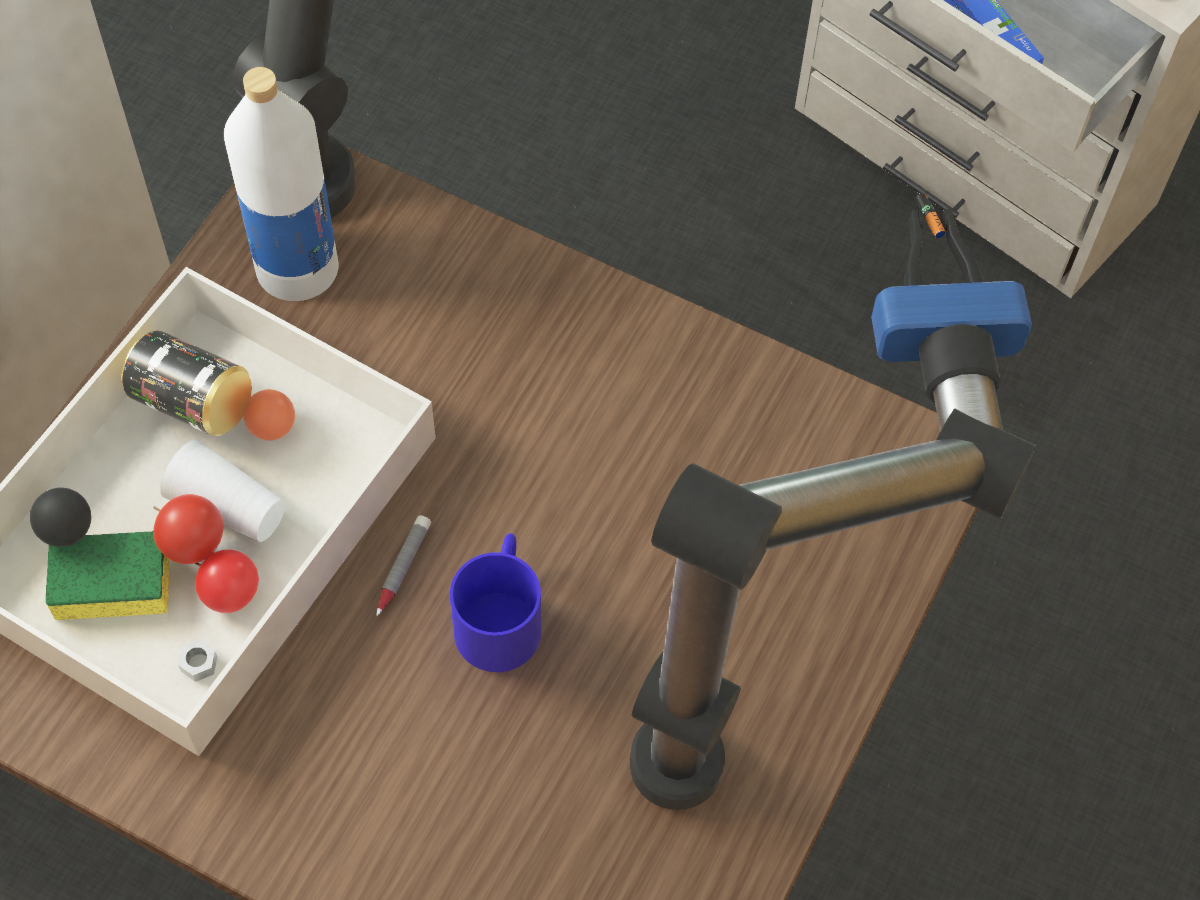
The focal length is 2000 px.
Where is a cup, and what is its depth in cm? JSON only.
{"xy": [223, 490], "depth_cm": 193.2}
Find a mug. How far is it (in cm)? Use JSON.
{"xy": [496, 608], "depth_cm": 194.2}
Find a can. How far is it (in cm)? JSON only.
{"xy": [186, 383], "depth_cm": 194.0}
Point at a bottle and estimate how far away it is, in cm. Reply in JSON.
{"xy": [281, 190], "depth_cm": 194.0}
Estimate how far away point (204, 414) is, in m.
1.94
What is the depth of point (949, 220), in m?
1.74
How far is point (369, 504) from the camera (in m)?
1.95
